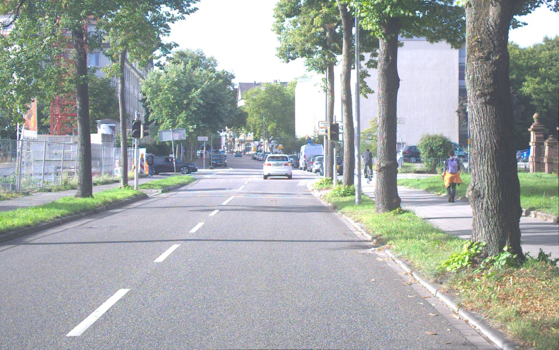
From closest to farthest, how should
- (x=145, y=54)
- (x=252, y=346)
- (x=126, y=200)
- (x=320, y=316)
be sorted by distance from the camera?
(x=252, y=346) → (x=320, y=316) → (x=126, y=200) → (x=145, y=54)

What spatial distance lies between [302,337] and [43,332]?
2258 mm

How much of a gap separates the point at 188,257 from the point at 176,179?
39.0 m

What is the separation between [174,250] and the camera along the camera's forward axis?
16071 mm

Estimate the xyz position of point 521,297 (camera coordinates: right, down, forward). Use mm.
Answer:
(2386, 1220, 9746)

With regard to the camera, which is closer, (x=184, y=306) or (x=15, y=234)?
(x=184, y=306)

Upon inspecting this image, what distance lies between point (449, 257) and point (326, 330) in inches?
211

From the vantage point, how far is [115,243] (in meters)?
17.6

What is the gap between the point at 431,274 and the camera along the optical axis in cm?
1212

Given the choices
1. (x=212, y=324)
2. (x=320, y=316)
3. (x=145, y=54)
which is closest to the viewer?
(x=212, y=324)

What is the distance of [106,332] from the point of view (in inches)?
340

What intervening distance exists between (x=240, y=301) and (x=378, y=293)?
5.35 ft

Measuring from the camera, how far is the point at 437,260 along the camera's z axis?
13.2 meters

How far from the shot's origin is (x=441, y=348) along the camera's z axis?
311 inches

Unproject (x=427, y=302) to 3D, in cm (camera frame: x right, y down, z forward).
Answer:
(157, 137, 1048)

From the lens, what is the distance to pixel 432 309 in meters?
9.96

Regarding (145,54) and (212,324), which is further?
(145,54)

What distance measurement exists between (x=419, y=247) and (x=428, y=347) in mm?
7156

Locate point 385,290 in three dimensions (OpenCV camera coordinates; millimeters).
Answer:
(1245, 1357, 11477)

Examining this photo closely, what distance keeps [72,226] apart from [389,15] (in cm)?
868

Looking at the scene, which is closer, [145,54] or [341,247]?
[341,247]

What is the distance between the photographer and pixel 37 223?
2147cm

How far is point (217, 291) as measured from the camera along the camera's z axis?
11.3 m
